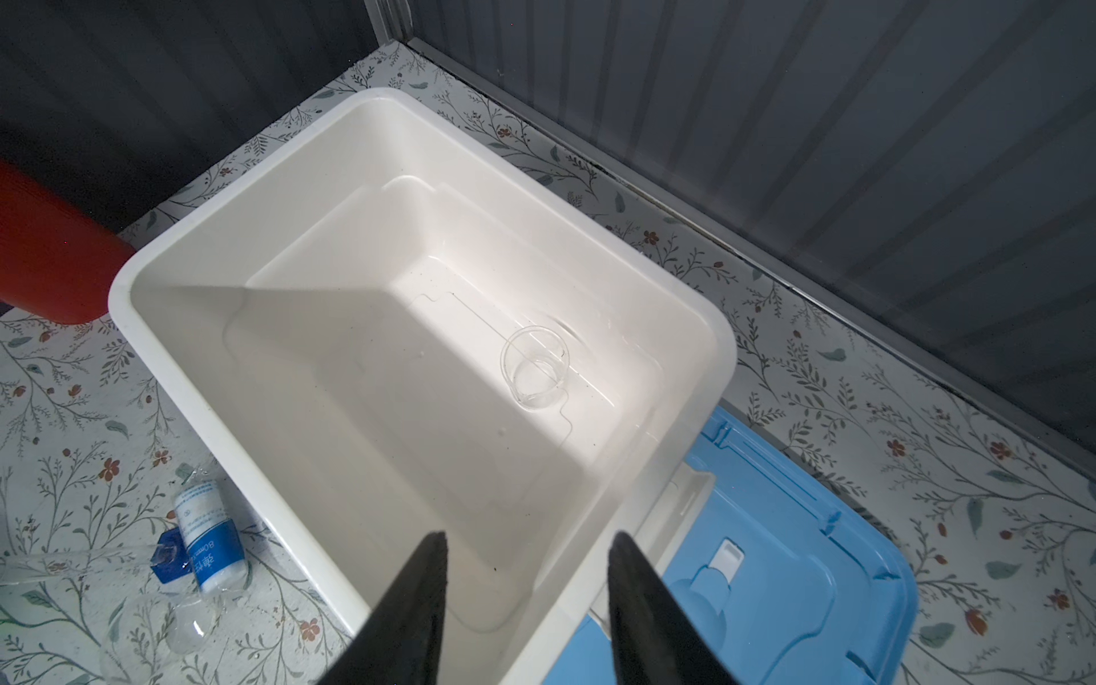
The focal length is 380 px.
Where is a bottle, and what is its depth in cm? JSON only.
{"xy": [207, 529], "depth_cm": 31.7}
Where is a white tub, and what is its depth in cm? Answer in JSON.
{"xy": [317, 312], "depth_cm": 36.5}
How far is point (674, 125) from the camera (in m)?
0.43
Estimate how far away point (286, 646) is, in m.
0.31
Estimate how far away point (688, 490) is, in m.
0.21
